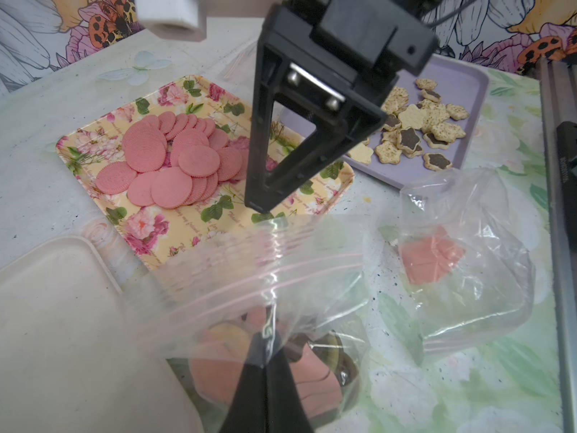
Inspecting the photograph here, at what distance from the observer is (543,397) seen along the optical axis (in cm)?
18.7

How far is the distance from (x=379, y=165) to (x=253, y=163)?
20.4 cm

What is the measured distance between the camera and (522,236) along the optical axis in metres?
0.26

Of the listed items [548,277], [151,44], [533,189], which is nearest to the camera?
[548,277]

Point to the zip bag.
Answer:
(255, 278)

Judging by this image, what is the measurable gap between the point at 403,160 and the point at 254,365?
29.2cm

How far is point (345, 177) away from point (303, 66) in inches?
7.15

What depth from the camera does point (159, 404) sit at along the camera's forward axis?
16.0 centimetres

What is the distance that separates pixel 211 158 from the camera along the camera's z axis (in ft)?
0.84

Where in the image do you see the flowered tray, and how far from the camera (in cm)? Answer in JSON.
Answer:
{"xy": [170, 232], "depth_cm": 22.5}

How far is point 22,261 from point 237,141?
236mm

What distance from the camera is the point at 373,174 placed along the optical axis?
0.28 m

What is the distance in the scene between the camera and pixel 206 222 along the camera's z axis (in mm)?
235

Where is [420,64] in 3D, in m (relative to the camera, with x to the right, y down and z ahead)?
(0.053, -0.058, 0.102)

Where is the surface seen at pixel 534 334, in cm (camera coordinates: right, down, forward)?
(19.0, 8.5, 20.9)

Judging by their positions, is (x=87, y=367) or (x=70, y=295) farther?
(x=70, y=295)

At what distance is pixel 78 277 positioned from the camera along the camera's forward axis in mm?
198

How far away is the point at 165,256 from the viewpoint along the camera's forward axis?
0.699 ft

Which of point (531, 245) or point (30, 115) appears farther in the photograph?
point (30, 115)
